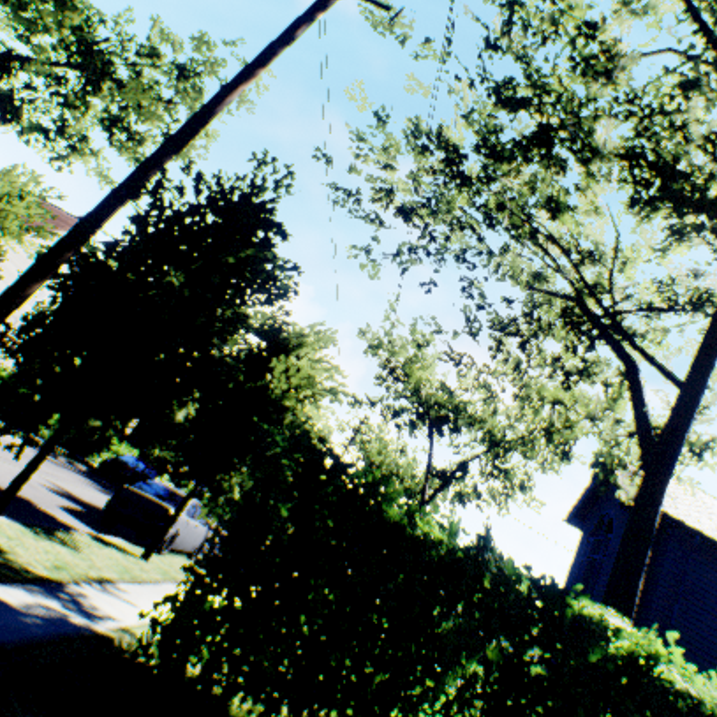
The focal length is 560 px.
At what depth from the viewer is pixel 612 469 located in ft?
39.4

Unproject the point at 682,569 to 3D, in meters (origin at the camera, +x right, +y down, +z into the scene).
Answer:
(9.64, 6.13, 16.47)

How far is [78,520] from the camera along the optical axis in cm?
1584

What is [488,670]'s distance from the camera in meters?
7.31

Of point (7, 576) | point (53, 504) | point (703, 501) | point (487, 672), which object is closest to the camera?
point (487, 672)

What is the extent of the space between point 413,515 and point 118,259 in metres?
5.65

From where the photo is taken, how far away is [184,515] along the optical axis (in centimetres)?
1770

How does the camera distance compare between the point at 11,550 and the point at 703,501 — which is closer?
the point at 11,550

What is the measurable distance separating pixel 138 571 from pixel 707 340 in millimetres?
12066

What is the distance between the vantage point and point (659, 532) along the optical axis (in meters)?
17.3

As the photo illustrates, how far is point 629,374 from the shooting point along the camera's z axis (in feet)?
35.4

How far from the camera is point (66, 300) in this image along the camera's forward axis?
919cm

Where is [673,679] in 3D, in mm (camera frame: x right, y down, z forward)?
(3902, 3860, 7034)

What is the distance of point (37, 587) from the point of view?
27.3ft

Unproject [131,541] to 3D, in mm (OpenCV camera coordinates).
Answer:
(-5733, 4571, 16560)

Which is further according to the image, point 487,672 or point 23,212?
point 23,212

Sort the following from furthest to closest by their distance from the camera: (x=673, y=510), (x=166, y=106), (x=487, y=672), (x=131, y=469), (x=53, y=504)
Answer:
(x=131, y=469) → (x=166, y=106) → (x=673, y=510) → (x=53, y=504) → (x=487, y=672)

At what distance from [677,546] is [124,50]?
2732 cm

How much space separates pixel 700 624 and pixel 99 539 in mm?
15877

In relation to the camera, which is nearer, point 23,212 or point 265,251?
point 265,251

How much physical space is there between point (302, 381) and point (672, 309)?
29.4ft

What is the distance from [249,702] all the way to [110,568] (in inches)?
169

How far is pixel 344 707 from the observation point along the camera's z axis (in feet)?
22.5
